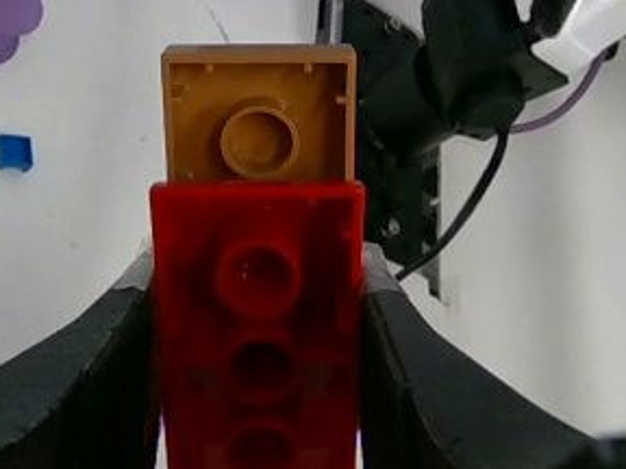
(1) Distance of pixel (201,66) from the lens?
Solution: 13.5 cm.
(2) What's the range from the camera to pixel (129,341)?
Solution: 11.0 cm.
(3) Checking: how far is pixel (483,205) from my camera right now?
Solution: 65.7 cm.
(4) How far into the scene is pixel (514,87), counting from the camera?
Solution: 47.9 cm.
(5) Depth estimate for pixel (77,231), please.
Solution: 41.9 cm.
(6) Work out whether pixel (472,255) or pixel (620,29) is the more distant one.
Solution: Pixel (472,255).
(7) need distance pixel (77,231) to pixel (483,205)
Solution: 34.4 cm.
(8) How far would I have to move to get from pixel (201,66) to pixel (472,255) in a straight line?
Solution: 51.5 cm.
